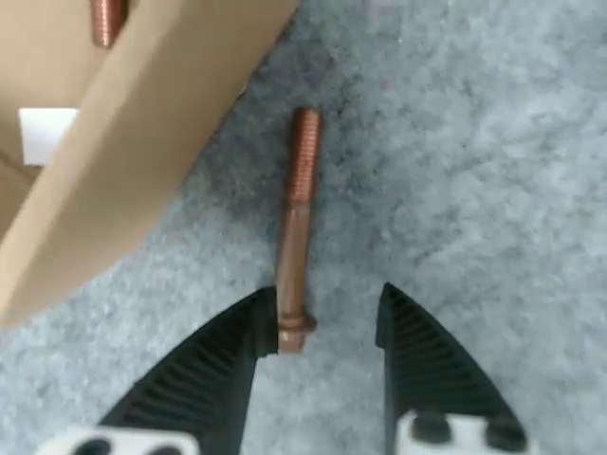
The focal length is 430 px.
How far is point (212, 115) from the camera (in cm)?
12.4
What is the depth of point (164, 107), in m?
0.09
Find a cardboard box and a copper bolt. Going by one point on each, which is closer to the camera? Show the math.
Cardboard box: pixel (133, 143), depth ≈ 8.9 cm
Copper bolt: pixel (295, 228), depth ≈ 13.2 cm
Comparison: 8.9 < 13.2
Closer to the camera: cardboard box
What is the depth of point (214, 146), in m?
0.14
